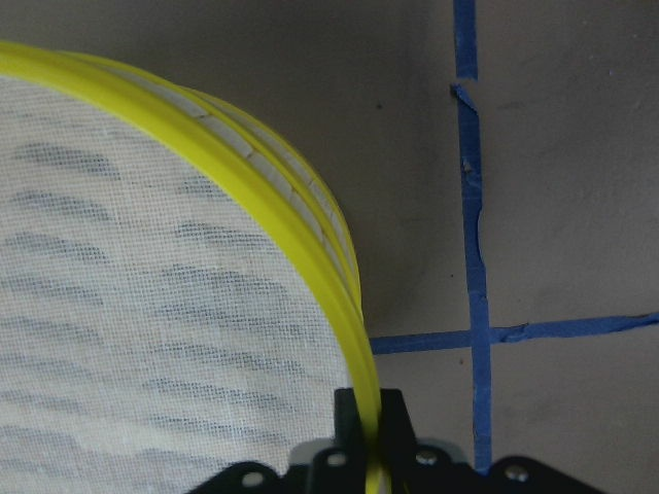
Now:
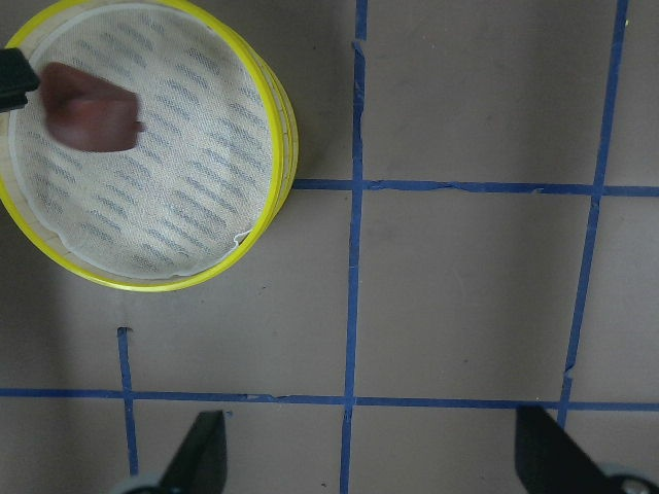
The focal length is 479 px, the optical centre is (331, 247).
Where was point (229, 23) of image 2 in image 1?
[215, 82]
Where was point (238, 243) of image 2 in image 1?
out of view
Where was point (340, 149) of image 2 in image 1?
[443, 280]
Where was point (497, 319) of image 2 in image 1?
out of view
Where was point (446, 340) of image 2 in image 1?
out of view
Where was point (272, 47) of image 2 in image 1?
[300, 116]
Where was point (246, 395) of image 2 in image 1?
out of view
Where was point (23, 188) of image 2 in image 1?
out of view
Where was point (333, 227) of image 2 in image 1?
[441, 410]
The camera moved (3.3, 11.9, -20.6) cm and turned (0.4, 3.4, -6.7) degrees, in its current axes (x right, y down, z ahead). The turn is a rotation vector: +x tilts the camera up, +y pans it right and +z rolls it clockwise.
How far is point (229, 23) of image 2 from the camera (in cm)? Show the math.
Same point in image 1: (215, 82)
Lens distortion: small
With the camera's turn undone = (215, 82) rotated by (-0.4, -3.4, 6.7) degrees = (205, 69)
Disparity in y = 69 − 23 = 46 px
Pixels from centre = 69 − 247 = -178 px
Depth = (focal length × move down − pixels from centre × move ahead) ÷ disparity = (479 × 11.9 − (-178) × (-20.6)) ÷ 46 = (5700.1 − 3666.8) ÷ 46 = 2033.3 ÷ 46 = 44.2 cm
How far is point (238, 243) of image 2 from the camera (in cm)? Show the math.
Same point in image 1: out of view, so can't triangulate
Depth by eye ≈ 38.4 cm
